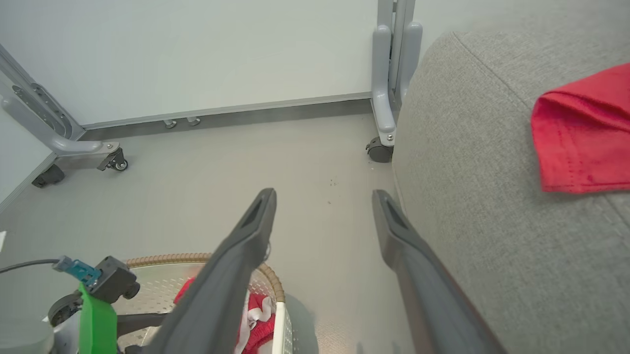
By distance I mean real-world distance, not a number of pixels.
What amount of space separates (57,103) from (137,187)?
0.40m

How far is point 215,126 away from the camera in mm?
777

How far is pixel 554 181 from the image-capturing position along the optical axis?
0.381 feet

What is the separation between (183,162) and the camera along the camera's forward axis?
0.68 meters

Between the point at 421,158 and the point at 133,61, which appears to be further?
the point at 133,61

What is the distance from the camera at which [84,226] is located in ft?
1.91

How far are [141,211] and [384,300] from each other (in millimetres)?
585

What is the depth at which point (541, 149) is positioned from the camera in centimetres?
12.8

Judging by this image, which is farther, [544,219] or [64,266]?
[64,266]

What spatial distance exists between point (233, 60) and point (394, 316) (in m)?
0.64

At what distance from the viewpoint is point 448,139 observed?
21.4cm

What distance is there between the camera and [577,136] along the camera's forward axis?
0.392 feet

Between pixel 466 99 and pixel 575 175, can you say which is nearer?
pixel 575 175

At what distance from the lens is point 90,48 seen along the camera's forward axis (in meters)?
0.58

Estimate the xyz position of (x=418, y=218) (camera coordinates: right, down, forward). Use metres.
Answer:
(0.118, 0.048, 0.274)

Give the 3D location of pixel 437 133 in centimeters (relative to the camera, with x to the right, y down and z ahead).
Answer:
(11.8, -4.0, 23.0)

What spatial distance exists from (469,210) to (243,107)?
64.8 cm

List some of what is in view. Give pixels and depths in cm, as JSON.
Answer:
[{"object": "cushion", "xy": [492, 221], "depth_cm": 15.5}, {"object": "folded red cloth", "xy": [586, 137], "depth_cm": 11.7}]
